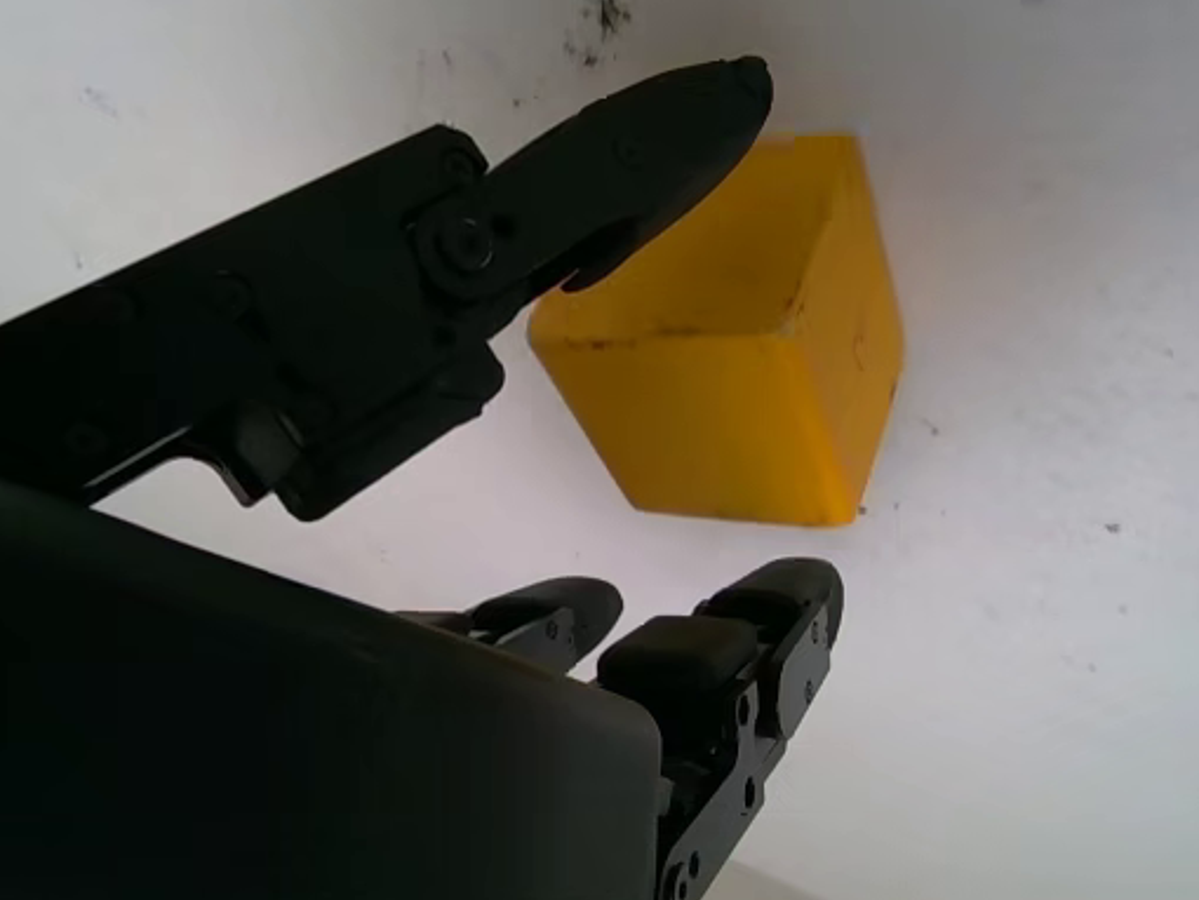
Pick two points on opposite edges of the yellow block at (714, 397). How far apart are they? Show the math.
True size ≈ 6.4 cm
Endpoints: (612, 474), (887, 268)
Size in pixels = √((887 − 612)² + (474 − 268)²) = 344 px
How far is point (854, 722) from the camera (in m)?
0.343
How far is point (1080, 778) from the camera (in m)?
0.303
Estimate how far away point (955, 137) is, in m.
0.149
